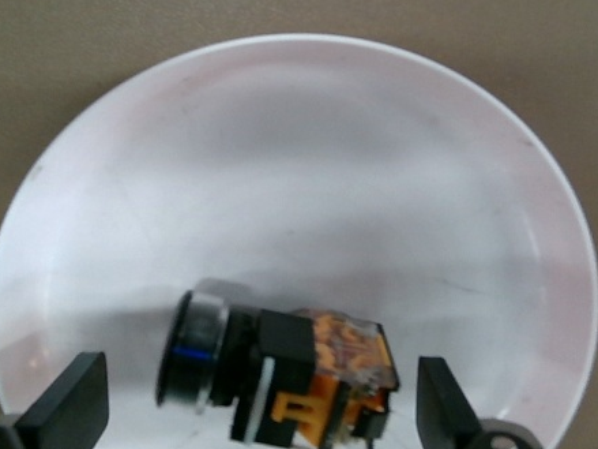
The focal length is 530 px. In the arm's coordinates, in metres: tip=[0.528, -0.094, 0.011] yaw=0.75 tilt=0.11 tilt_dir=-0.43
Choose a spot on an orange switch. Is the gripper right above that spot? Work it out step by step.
Orange switch: at (285, 380)
Going straight down, the gripper lands at: (266, 369)
Offset right in the picture ≈ 0.005 m
Offset up in the picture ≈ 0.010 m (as if seen from straight overhead; perspective puts the point's pixel below the landing spot)
Picture right, in the arm's axes = (cos(yaw), sin(yaw)) = (cos(0.75), sin(0.75)) = (0.732, 0.682)
Picture up, in the arm's axes = (-sin(yaw), cos(yaw)) = (-0.682, 0.732)
Move = offset right × picture right + offset up × picture up = 0.005 × (0.732, 0.682) + 0.010 × (-0.682, 0.732) = (-0.003, 0.011) m
Goal = tip + move = (0.528, -0.094) + (-0.003, 0.011) = (0.525, -0.083) m
Length of the move = √((-0.003)² + 0.011²) = 0.011 m
Lined up (within 0.02 m)? 0.011 < 0.02, so yes
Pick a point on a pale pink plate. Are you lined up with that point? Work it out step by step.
Pale pink plate: at (311, 175)
Going straight down, the gripper lands at: (266, 369)
Offset right in the picture ≈ 0.015 m
Offset up in the picture ≈ 0.059 m
Picture right, in the arm's axes = (cos(yaw), sin(yaw)) = (cos(0.75), sin(0.75)) = (0.732, 0.682)
Picture up, in the arm's axes = (-sin(yaw), cos(yaw)) = (-0.682, 0.732)
Move = offset right × picture right + offset up × picture up = 0.015 × (0.732, 0.682) + 0.059 × (-0.682, 0.732) = (-0.029, 0.053) m
Goal = tip + move = (0.528, -0.094) + (-0.029, 0.053) = (0.499, -0.041) m
Length of the move = √((-0.029)² + 0.053²) = 0.060 m
Lined up (within 0.02 m)? 0.060 ≥ 0.02, so no
